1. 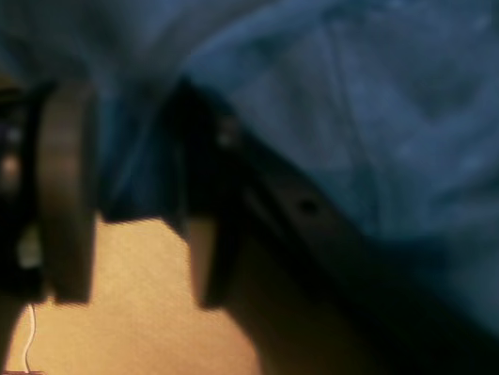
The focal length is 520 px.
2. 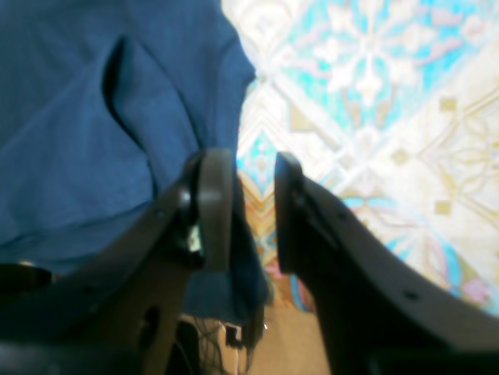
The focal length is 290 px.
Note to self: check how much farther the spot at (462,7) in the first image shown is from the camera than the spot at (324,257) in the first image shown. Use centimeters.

4.7

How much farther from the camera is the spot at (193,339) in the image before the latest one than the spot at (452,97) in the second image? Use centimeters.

85.5

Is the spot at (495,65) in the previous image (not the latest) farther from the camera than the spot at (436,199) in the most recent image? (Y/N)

N

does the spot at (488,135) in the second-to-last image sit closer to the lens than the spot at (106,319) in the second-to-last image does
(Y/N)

Y

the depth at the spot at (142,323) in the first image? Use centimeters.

100.7

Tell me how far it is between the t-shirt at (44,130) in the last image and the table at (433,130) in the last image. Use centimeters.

28.1

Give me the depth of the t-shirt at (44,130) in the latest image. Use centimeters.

23.4

